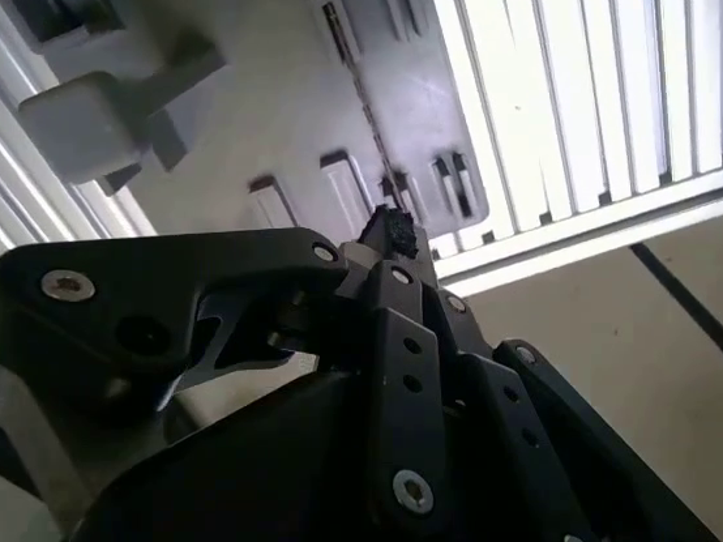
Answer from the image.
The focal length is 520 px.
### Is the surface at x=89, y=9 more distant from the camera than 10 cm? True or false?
True.

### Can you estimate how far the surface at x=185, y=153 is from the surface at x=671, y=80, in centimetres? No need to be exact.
Looks like 29 cm.

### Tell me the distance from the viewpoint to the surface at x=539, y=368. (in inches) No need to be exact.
About 4 in from the camera.

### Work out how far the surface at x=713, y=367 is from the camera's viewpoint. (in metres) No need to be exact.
1.46 m, roughly.

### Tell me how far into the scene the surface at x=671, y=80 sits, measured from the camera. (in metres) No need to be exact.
Maybe 0.29 m.

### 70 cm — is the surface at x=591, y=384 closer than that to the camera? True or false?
False.

